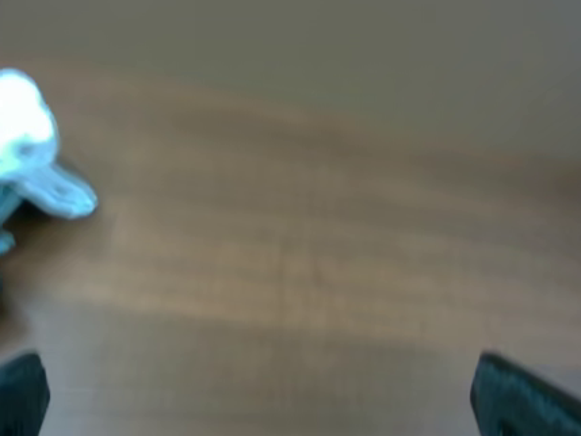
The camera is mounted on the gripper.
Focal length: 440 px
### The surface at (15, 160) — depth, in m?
0.307 m.

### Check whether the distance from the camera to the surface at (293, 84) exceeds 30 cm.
Yes.

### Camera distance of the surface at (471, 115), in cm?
67.4 cm.

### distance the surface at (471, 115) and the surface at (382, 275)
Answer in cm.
36.3 cm.

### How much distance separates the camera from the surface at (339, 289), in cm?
41.1 cm.

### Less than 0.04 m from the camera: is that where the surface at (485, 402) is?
No.

